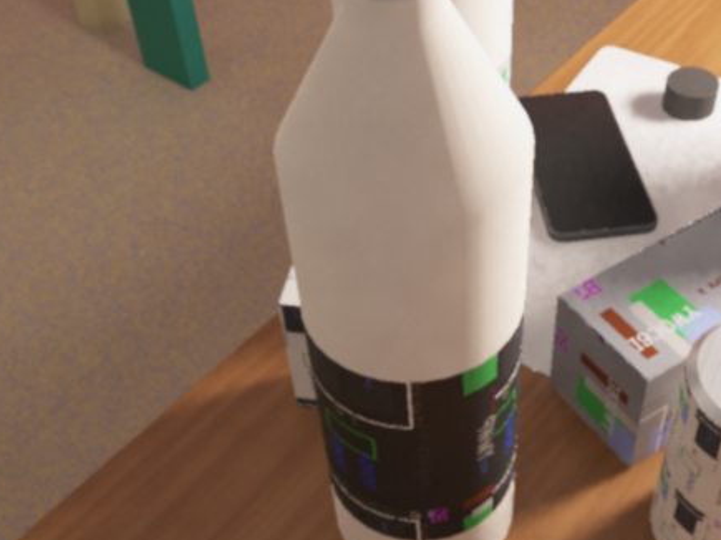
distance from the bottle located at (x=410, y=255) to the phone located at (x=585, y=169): 36.7cm
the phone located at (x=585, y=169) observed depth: 66.8cm
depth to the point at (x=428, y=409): 38.9cm
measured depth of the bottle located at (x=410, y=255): 33.0cm
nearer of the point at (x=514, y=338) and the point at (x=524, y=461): the point at (x=514, y=338)
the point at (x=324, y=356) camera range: 39.2cm
